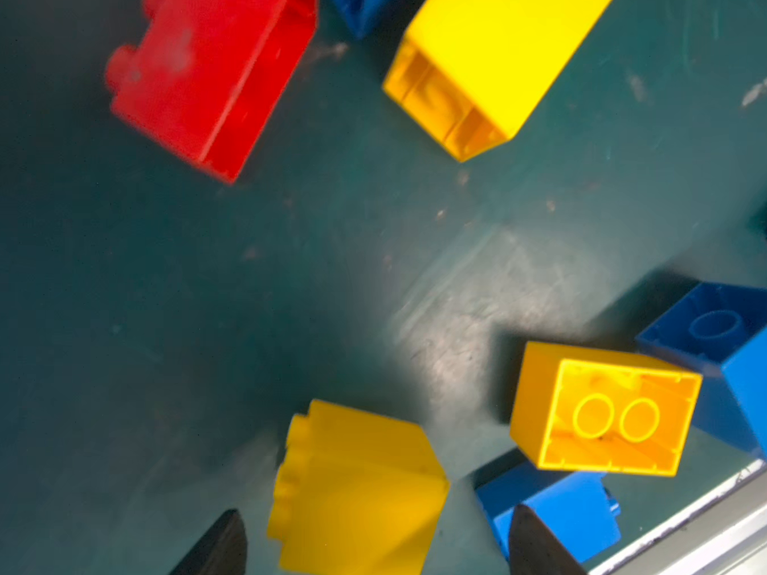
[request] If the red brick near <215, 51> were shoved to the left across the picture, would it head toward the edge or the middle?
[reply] the edge
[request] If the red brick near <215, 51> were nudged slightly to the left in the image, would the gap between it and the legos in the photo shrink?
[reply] no
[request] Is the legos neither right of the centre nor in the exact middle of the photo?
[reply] no
